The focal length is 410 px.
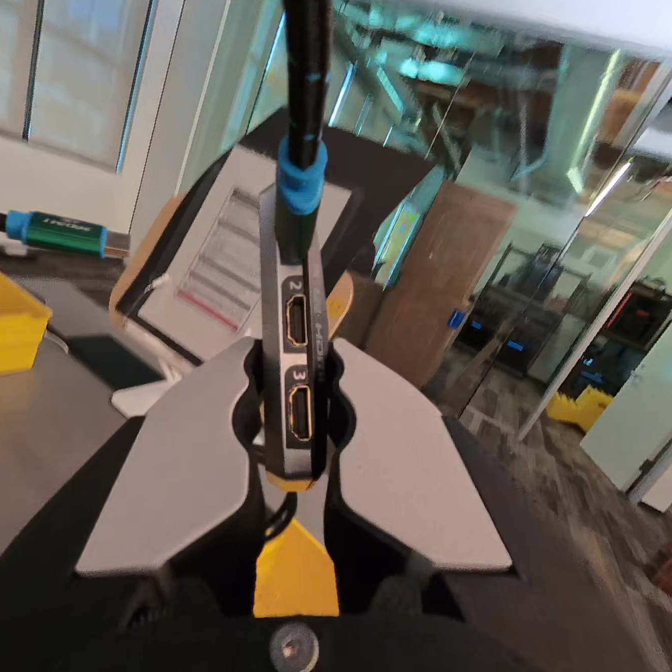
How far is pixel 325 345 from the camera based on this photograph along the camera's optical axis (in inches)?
4.61

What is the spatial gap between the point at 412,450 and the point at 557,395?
5.841 meters

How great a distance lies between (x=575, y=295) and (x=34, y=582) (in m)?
5.822

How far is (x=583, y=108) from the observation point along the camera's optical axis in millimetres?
4120

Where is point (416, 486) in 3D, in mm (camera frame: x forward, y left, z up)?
(76, -15, -29)

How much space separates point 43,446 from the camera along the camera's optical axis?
475 mm

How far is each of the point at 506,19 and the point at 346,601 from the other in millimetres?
3084

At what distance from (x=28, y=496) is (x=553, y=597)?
525mm

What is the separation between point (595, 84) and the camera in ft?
12.106

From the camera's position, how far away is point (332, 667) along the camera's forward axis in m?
0.046

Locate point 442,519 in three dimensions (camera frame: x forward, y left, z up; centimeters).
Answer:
(7.0, -1.8, -3.2)

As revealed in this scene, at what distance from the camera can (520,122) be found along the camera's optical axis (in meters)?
5.095

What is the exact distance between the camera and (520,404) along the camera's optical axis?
5118 mm

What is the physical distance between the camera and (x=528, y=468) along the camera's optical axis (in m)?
3.233

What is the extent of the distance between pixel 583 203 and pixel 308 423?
6203 mm

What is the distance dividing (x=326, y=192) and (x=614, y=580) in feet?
8.944

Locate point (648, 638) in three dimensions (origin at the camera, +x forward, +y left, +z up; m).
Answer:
(1.876, -1.406, -1.390)

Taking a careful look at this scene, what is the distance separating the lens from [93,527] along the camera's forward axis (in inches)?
2.48
